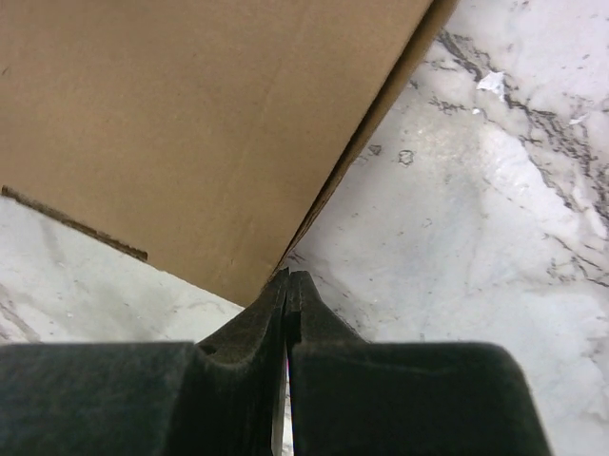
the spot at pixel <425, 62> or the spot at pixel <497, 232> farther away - the spot at pixel <497, 232>
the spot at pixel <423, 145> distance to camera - 0.14 m
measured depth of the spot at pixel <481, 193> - 0.14 m
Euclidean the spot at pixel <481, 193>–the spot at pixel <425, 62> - 0.05 m
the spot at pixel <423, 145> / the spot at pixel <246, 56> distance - 0.07 m
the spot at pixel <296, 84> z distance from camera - 0.10 m
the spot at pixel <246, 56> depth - 0.10 m
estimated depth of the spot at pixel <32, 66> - 0.10 m
